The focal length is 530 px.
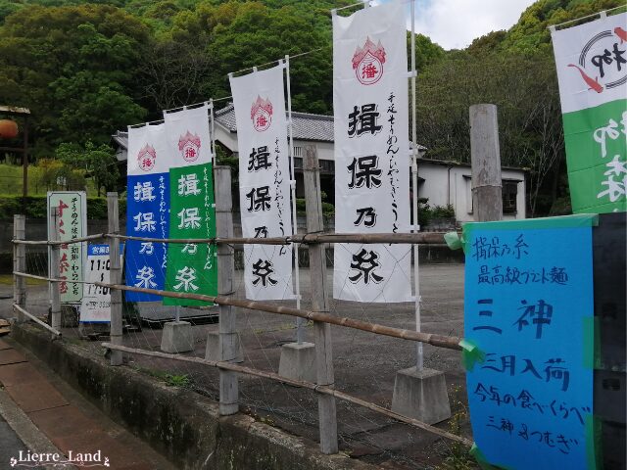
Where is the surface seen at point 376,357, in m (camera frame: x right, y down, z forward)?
(0.67, 1.30, 5.57)

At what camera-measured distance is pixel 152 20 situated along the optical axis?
41.2 meters

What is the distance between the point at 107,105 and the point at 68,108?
1.96m

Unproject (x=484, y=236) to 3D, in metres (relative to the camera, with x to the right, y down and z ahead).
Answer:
(0.65, 0.01, 2.00)

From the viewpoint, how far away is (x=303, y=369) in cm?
500

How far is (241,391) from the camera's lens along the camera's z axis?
445cm

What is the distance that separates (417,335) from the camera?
2314 mm

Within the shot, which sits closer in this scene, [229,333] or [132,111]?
[229,333]

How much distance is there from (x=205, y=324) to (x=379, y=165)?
15.9 ft

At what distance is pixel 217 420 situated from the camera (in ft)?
11.6

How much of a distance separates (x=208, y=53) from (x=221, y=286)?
102ft

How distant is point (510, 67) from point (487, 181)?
2721cm

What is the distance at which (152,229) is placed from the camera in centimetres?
677

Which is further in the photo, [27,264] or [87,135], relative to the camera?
[87,135]

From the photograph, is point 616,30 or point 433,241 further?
point 616,30

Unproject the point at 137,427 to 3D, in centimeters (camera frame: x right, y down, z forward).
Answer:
(-148, 162, 443)

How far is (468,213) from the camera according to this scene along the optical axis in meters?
26.2

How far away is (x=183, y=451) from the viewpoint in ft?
12.6

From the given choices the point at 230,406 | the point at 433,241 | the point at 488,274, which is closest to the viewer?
the point at 488,274

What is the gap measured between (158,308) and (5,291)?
6.90 metres

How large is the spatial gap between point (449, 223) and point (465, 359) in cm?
2398

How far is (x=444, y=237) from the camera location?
2.18 meters

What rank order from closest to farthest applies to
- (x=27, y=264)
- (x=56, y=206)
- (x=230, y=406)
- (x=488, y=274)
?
(x=488, y=274) < (x=230, y=406) < (x=56, y=206) < (x=27, y=264)
